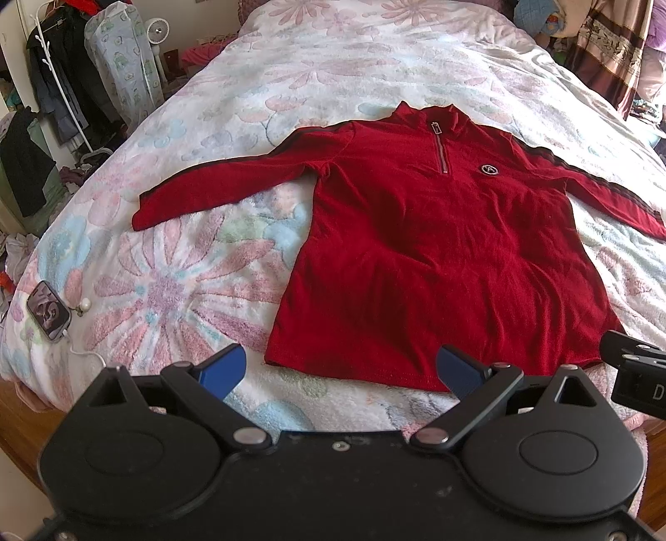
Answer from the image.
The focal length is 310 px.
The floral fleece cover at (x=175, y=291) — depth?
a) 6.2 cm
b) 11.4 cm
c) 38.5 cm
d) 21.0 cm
c
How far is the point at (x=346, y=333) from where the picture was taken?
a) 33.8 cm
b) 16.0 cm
a
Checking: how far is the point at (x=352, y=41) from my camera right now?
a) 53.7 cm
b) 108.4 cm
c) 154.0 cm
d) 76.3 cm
b
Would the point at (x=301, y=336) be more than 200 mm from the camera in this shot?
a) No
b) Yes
b
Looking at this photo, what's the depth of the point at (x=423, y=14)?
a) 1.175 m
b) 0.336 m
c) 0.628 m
a
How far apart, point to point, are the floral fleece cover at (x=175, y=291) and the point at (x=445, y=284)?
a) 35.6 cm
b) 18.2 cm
a
